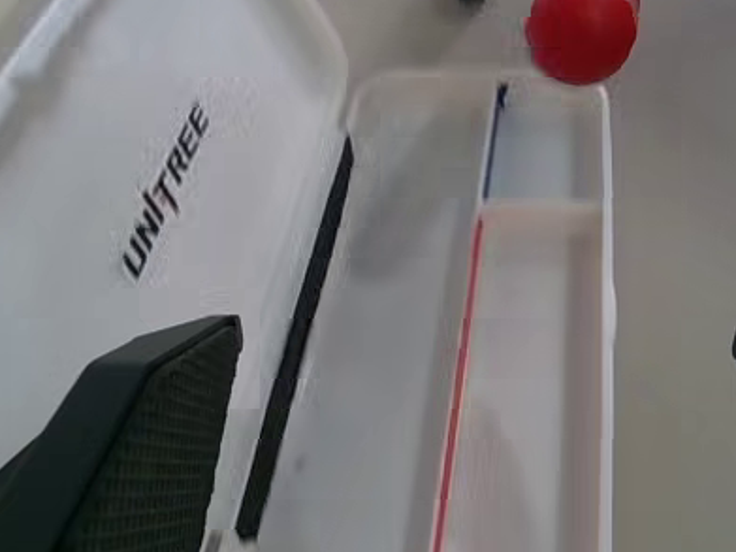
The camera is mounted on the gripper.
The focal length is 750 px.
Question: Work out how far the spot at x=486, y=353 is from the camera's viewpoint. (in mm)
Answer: about 221 mm

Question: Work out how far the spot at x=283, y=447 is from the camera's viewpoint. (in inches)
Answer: about 8.2 in

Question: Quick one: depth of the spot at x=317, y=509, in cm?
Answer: about 19.9 cm

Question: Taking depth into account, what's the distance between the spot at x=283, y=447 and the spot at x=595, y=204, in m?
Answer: about 0.124 m

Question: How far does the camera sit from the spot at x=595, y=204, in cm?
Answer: about 23.8 cm

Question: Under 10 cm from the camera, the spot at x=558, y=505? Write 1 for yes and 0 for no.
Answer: 0

